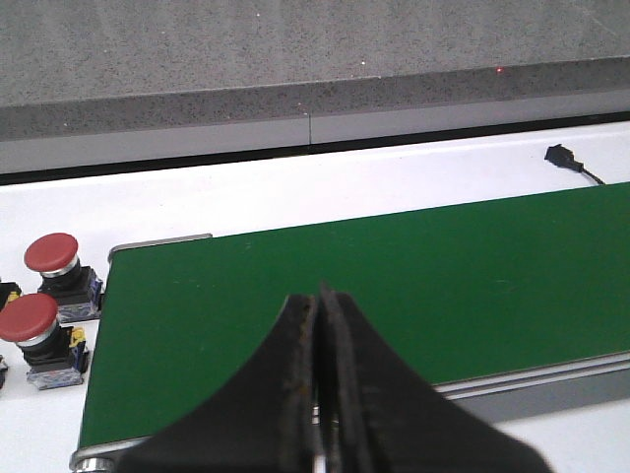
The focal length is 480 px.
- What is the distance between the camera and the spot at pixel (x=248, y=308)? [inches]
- Approximately 13 inches
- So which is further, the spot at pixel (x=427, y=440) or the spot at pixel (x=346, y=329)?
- The spot at pixel (x=346, y=329)
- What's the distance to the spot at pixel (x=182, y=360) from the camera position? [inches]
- Approximately 12 inches
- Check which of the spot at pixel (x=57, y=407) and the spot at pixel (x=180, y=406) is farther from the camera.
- The spot at pixel (x=57, y=407)
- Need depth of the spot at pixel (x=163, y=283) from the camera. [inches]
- Approximately 14 inches
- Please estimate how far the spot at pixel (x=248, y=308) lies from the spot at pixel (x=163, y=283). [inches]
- Approximately 3 inches
